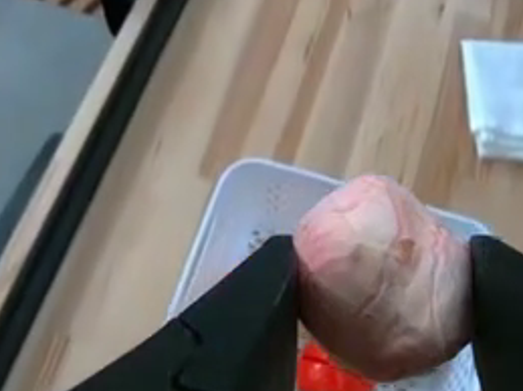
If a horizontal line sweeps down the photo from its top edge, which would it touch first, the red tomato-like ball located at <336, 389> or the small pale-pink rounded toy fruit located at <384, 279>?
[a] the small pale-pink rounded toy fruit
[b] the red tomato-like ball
a
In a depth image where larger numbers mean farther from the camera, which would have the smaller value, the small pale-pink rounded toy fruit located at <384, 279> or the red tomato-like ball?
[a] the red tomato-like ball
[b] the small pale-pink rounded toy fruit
b
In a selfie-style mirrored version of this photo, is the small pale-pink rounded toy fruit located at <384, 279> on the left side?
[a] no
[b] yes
b
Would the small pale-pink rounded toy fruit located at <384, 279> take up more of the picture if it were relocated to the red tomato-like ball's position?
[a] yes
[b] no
b
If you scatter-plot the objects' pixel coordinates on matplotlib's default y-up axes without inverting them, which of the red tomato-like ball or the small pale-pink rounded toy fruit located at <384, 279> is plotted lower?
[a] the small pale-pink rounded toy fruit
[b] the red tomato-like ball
a
